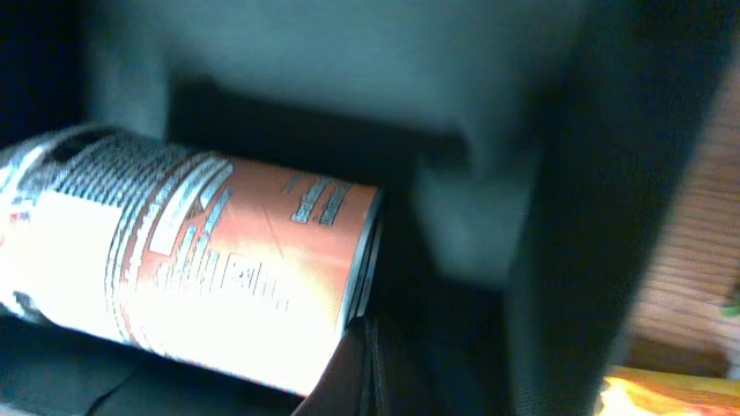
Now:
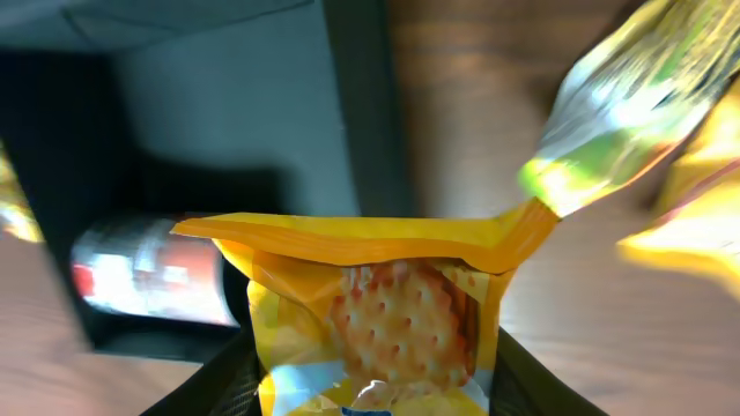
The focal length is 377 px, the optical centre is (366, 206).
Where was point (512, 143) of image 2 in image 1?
[713, 185]
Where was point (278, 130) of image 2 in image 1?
[360, 53]
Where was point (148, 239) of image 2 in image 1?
[72, 164]
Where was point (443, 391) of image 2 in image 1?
moved
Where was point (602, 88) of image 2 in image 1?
out of view
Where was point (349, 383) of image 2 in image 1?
moved
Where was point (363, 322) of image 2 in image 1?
moved
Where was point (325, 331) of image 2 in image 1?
moved
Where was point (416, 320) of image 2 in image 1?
out of view
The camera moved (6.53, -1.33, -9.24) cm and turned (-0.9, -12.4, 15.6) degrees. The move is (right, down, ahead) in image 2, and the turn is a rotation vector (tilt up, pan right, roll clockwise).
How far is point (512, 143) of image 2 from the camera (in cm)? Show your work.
Same point in image 1: (713, 185)
Lens distortion: small
Corrected for the turn = (713, 185) rotated by (0.9, 12.4, -15.6) degrees = (878, 41)
Disparity in x = 878 − 512 = 366 px
Pixels from centre = 878 − 366 = 512 px
Depth = (focal length × move right − pixels from centre × move ahead) / disparity = (377 × 6.53 − 512 × (-9.24)) / 366 = (2461.81 − (-4730.88)) / 366 = 7192.69 / 366 = 19.7 cm
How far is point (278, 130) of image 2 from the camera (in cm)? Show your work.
Same point in image 1: (360, 53)
Lens distortion: small
Corrected for the turn = (360, 53) rotated by (0.9, 12.4, -15.6) degrees = (399, 41)
Disparity in x = 399 − 278 = 121 px
Pixels from centre = 399 − 366 = 33 px
Depth = (focal length × move right − pixels from centre × move ahead) / disparity = (377 × 6.53 − 33 × (-9.24)) / 121 = (2461.81 − (-304.92)) / 121 = 2766.73 / 121 = 22.9 cm
